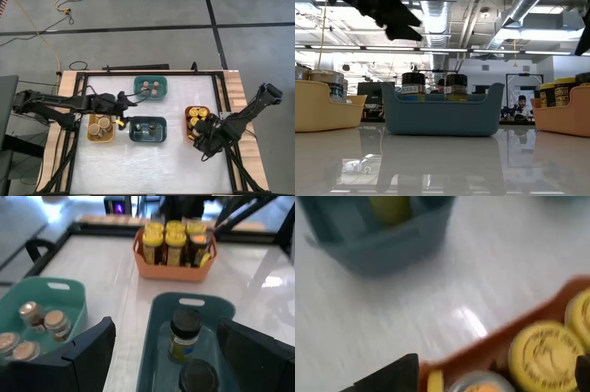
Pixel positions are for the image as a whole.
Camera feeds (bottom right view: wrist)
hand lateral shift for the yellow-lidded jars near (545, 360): right: 34mm
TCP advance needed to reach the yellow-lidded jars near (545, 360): 46mm
